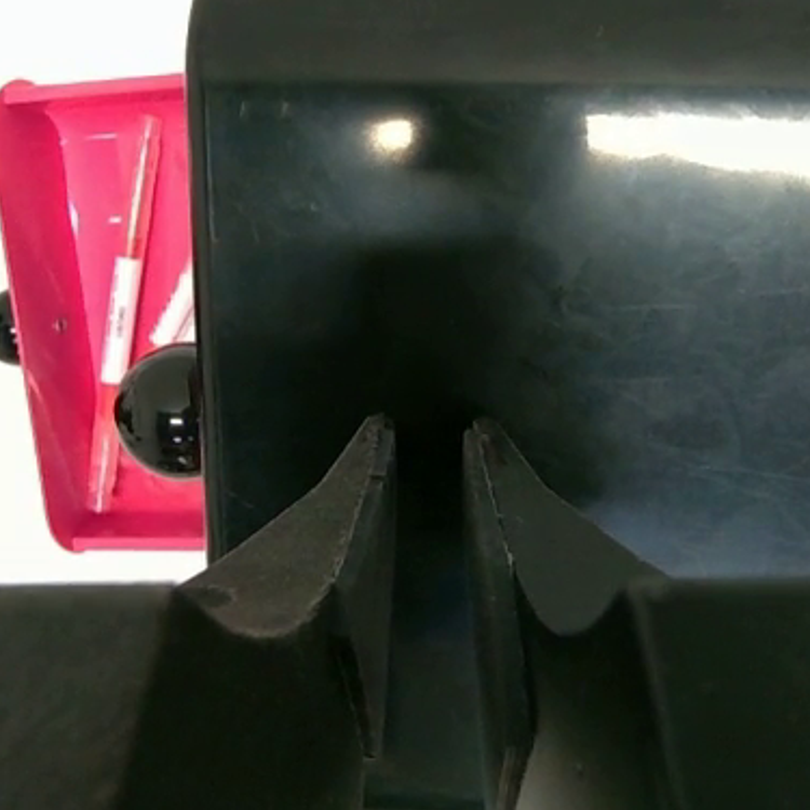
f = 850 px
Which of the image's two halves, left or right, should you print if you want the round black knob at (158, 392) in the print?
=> left
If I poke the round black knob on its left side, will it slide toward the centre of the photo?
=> yes
